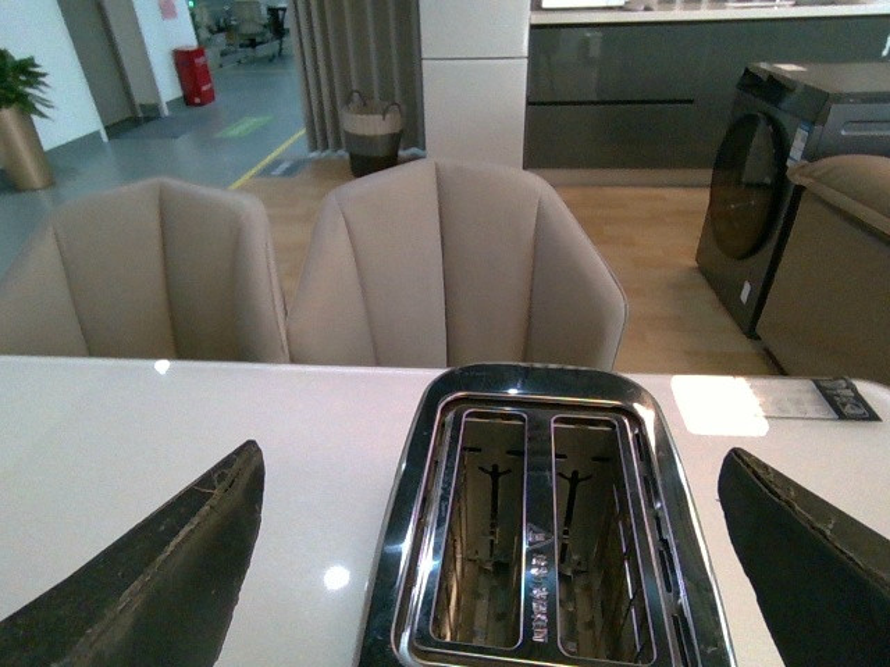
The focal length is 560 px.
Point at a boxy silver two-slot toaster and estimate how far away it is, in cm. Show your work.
Position in the image: (536, 535)
Edge pixels: (387, 514), (696, 514)
Span in the image = 696 - 387 = 309 px
Real span: about 15.3 cm
Depth = focal length * real span / span in the image = 560 * 15.3 / 309 = 27.7 cm
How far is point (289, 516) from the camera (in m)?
0.518
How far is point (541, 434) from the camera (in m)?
0.329
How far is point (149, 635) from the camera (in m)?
0.067
